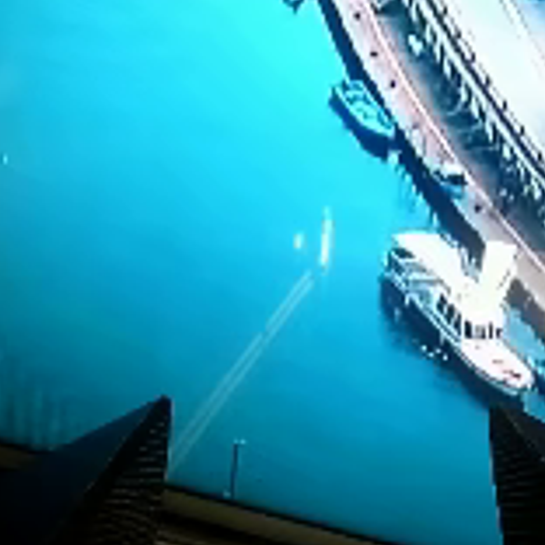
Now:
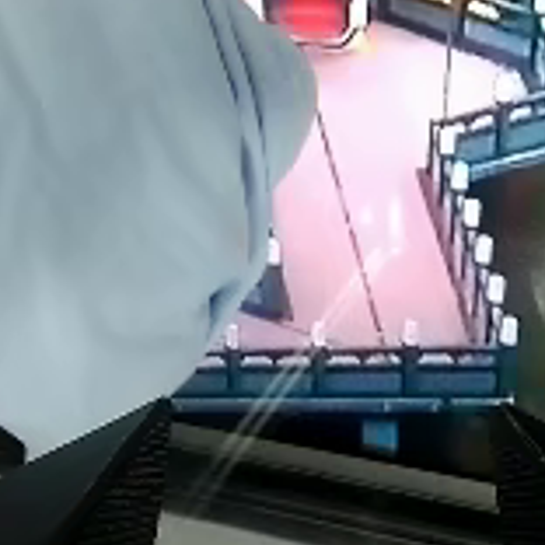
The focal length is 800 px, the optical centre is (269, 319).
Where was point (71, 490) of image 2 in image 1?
on the gripper
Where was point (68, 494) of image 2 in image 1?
on the gripper
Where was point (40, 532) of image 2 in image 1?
on the gripper
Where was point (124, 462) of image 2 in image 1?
on the gripper
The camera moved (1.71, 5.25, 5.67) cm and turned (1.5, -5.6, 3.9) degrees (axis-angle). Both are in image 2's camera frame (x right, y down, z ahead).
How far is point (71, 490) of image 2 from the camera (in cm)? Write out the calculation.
In image 1: it moves with the camera, so can't triangulate
Depth by eye: about 13.2 cm
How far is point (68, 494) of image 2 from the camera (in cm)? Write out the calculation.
In image 1: it moves with the camera, so can't triangulate
Depth by eye: about 13.1 cm
